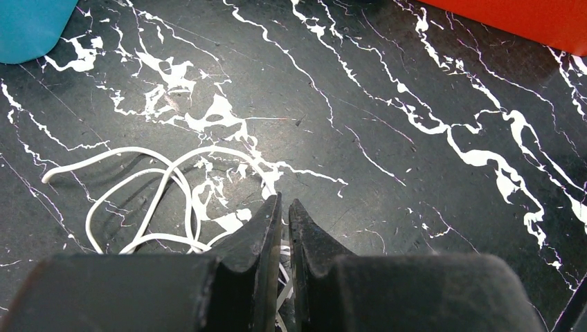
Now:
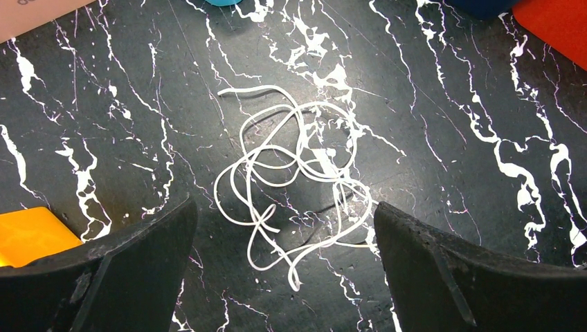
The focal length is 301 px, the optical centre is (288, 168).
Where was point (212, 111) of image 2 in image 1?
[41, 213]
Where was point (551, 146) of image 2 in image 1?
[504, 117]
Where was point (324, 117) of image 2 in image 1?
[219, 170]
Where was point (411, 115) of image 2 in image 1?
[334, 129]
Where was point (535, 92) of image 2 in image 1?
[460, 63]
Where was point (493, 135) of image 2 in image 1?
[439, 123]
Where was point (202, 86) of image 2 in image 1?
[15, 182]
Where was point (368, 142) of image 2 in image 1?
[291, 183]
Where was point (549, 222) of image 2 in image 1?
[546, 205]
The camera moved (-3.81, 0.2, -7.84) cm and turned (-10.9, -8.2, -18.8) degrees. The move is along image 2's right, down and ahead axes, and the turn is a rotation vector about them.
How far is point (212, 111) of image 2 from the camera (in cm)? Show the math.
Match in image 1: (41, 213)
Lens distortion: small
Without the rotation = (41, 213) rotated by (10.9, 8.2, 18.8) degrees = (110, 86)
Parallax in x = 110 - 212 = -102 px
Pixels from centre = 110 - 288 = -178 px
Depth = (focal length * move right - pixels from centre * move ahead) / parallax = (301 * (-3.81) - (-178) * (-7.84)) / (-102) = (-1146.81 - 1395.52) / (-102) = -2542.33 / (-102) = 24.9 cm
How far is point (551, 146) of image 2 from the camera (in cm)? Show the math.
Match in image 1: (504, 117)
Lens distortion: small
Without the rotation = (504, 117) rotated by (10.9, 8.2, 18.8) degrees = (601, 140)
Parallax in x = 601 - 551 = 50 px
Pixels from centre = 601 - 288 = 313 px
Depth = (focal length * move right - pixels from centre * move ahead) / parallax = (301 * (-3.81) - 313 * (-7.84)) / 50 = (-1146.81 - (-2453.92)) / 50 = 1307.11 / 50 = 26.1 cm
